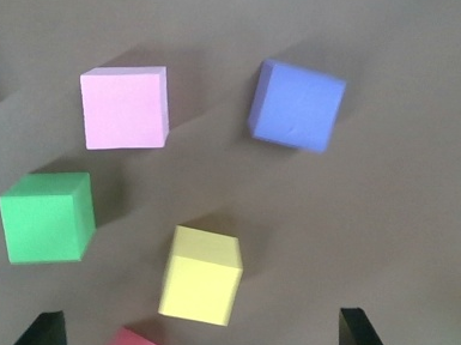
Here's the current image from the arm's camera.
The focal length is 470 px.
Before I do anything, I need to know how wide the yellow cube is.
Answer:
That'd be about 6.4 centimetres.
If I'm looking through this camera, how far away is the green block seen at (48,219)?
Answer:
Roughly 38.1 centimetres from the viewpoint.
Next, the distance between the pink block seen at (123,98) and the green block seen at (48,219).
Answer:
Close to 12.0 centimetres.
